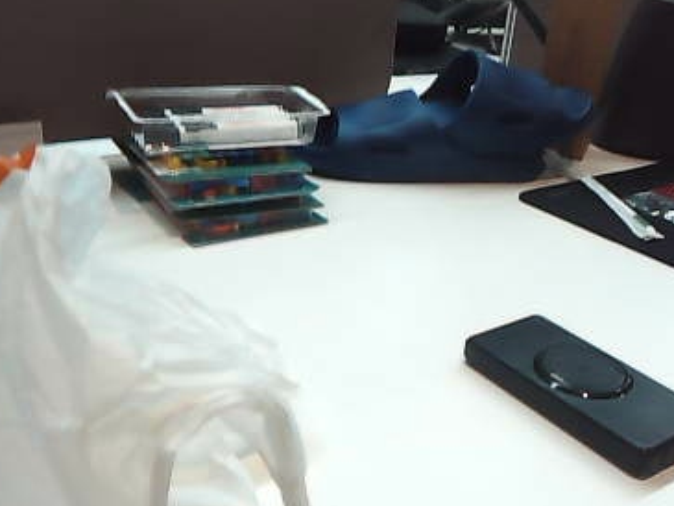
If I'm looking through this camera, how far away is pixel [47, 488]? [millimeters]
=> 262mm
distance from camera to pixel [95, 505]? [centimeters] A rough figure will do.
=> 23cm
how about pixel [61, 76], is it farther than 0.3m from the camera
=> yep
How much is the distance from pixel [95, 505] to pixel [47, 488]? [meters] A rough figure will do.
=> 0.04m
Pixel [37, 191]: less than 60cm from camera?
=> yep
